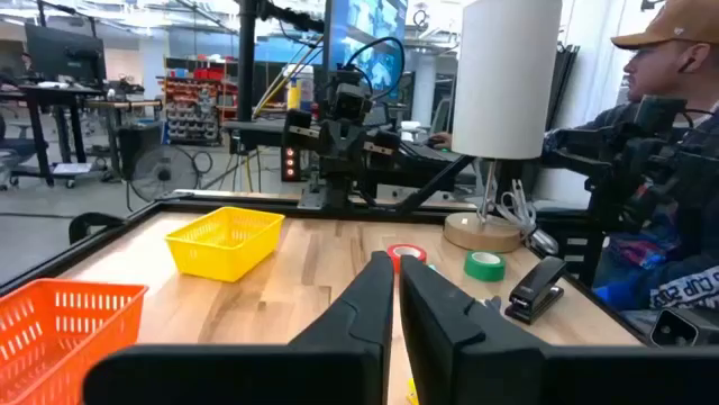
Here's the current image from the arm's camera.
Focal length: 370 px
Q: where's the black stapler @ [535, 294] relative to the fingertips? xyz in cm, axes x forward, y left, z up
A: [31.7, -19.3, -8.5]
